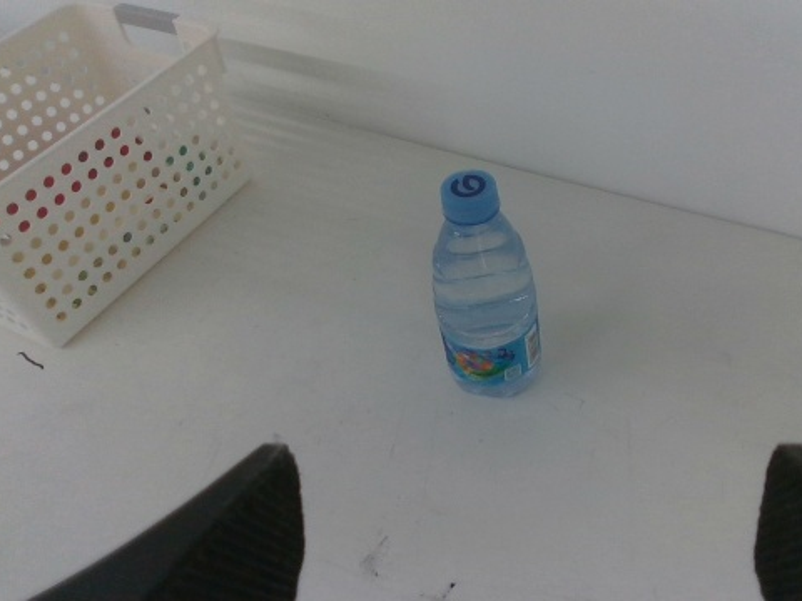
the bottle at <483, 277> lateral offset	11 millimeters to the left
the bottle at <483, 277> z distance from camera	428 millimeters
